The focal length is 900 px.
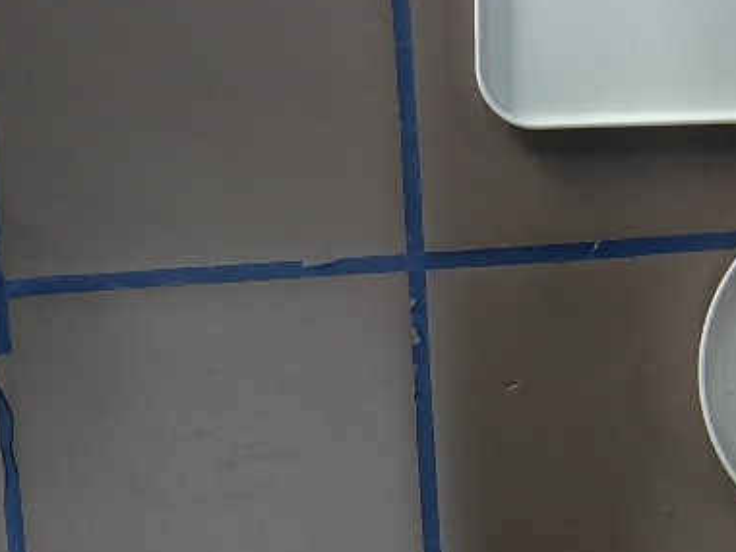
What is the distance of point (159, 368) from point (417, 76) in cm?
22.1

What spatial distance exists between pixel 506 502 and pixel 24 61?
1.221ft

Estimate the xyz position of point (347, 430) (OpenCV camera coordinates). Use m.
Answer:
(-0.012, 0.089, 0.510)

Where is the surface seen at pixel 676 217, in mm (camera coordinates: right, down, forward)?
(172, -32, 499)

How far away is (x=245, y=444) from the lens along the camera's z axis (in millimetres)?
513

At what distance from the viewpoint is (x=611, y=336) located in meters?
0.501

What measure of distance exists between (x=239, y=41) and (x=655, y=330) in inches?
11.20

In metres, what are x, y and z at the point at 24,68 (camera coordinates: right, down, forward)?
(-0.195, -0.118, 0.521)

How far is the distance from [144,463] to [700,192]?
0.350 meters

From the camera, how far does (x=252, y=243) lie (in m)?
0.513

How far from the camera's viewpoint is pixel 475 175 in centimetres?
50.6

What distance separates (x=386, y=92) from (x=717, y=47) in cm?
18.4

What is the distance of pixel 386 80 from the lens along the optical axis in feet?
1.670

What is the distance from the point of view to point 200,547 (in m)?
0.514

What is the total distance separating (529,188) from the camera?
1.654ft

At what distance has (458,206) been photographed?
506 mm

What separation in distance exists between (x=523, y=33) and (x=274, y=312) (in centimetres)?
20.9

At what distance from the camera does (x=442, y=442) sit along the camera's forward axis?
507 millimetres
